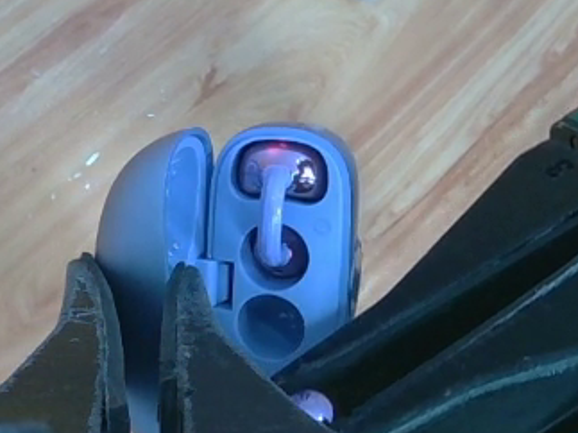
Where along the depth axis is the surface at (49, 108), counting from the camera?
35.8 cm
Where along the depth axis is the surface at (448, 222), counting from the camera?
49.6 cm
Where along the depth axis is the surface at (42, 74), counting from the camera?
35.5 cm
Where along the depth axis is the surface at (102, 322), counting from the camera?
10.7 cm
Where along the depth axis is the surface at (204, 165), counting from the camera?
14.2 cm
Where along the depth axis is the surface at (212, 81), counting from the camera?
40.4 cm
